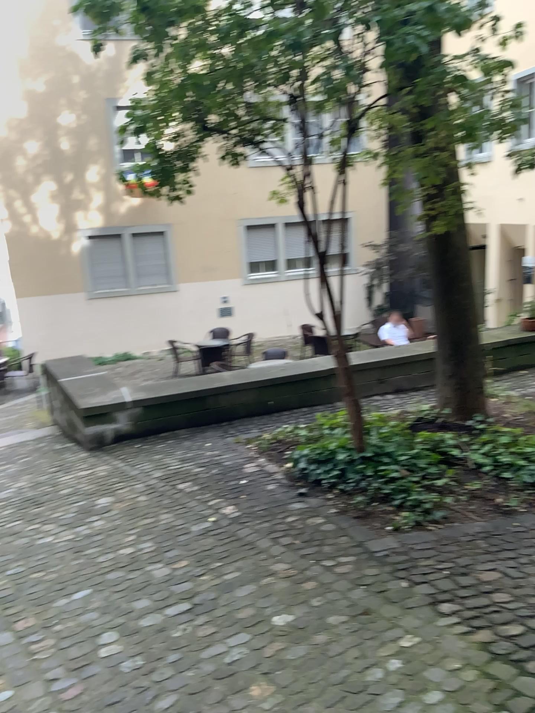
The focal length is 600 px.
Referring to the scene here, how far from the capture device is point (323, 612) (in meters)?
2.52

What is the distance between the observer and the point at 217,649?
7.69ft

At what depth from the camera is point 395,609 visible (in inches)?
98.2

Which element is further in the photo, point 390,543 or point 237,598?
point 390,543

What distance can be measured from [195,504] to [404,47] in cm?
285

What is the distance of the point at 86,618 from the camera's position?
2629 millimetres

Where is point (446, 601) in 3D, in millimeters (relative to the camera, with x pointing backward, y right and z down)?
(-2535, 765, 1078)

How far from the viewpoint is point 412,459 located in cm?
404

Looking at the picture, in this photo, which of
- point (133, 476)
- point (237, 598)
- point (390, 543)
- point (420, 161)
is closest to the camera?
point (237, 598)

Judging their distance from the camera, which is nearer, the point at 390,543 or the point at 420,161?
the point at 390,543

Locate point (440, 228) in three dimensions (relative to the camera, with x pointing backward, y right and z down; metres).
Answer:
(-4.50, 1.31, -0.91)

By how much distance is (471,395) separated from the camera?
4793mm

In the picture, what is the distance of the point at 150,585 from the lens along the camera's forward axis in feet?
9.42

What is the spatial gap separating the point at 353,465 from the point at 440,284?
1.61m

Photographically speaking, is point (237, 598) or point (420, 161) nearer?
point (237, 598)

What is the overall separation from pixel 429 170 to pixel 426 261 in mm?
853

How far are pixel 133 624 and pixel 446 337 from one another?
314cm

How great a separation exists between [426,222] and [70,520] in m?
3.29

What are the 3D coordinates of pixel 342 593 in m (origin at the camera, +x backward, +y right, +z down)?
(-2.66, 0.34, 1.09)

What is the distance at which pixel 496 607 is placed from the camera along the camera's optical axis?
2479 mm

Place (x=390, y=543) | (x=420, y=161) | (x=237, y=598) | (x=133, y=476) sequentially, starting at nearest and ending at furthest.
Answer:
(x=237, y=598) → (x=390, y=543) → (x=420, y=161) → (x=133, y=476)

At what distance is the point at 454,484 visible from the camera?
373 centimetres

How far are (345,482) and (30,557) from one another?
6.38ft
